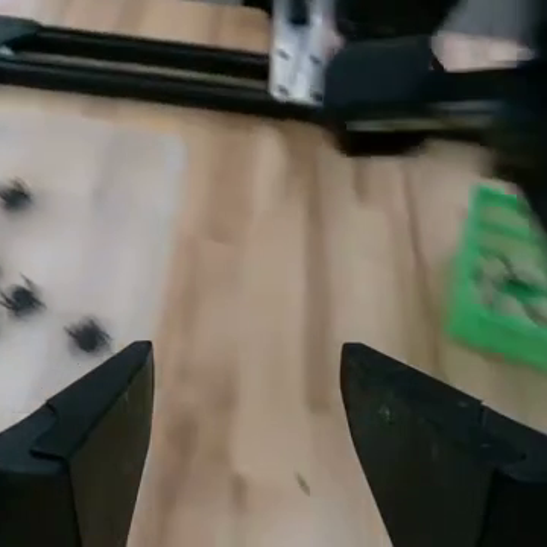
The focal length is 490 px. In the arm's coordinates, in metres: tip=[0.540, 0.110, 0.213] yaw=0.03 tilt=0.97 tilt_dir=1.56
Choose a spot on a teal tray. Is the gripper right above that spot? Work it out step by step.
Teal tray: pixel (537, 333)
Spot straight below the gripper: (204, 522)
Error right in the image ~ 0.205 m
Error up in the image ~ 0.099 m
Image right, in the arm's axes = (cos(yaw), sin(yaw)) = (cos(0.03), sin(0.03)) = (1.000, 0.030)
Image up, in the arm's axes = (-sin(yaw), cos(yaw)) = (-0.030, 1.000)
Move = error right * image right + error up * image up = 0.205 * (1.000, 0.030) + 0.099 * (-0.030, 1.000) = (0.202, 0.105) m
New position = tip + move = (0.540, 0.110) + (0.202, 0.105) = (0.742, 0.215) m
Distance to move = sqrt(0.202**2 + 0.105**2) = 0.228 m
Lined up (within 0.02 m)? 0.228 >= 0.02, so no
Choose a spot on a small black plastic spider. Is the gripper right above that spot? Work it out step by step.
Small black plastic spider: pixel (90, 339)
Spot straight below the gripper: (204, 522)
Error right in the image ~ -0.077 m
Error up in the image ~ 0.110 m
Image right, in the arm's axes = (cos(yaw), sin(yaw)) = (cos(0.03), sin(0.03)) = (1.000, 0.030)
Image up, in the arm's axes = (-sin(yaw), cos(yaw)) = (-0.030, 1.000)
Move = error right * image right + error up * image up = -0.077 * (1.000, 0.030) + 0.110 * (-0.030, 1.000) = (-0.080, 0.108) m
New position = tip + move = (0.540, 0.110) + (-0.080, 0.108) = (0.460, 0.218) m
Distance to move = sqrt((-0.080)**2 + 0.108**2) = 0.134 m
Lined up (within 0.02 m)? 0.134 >= 0.02, so no
